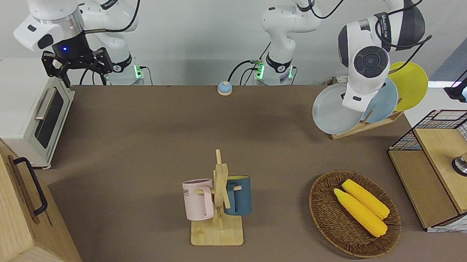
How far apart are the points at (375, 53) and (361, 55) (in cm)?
2.9
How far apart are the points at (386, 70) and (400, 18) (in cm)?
12.8
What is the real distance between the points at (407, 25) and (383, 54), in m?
0.094
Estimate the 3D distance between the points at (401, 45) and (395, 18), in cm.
6.6
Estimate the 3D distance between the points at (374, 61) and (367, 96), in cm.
15.2
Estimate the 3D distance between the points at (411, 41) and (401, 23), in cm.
4.8
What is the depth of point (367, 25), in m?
0.680
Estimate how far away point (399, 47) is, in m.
0.678
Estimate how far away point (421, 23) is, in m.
0.639
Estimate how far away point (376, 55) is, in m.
0.637
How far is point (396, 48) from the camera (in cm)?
68.4
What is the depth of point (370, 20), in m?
0.683
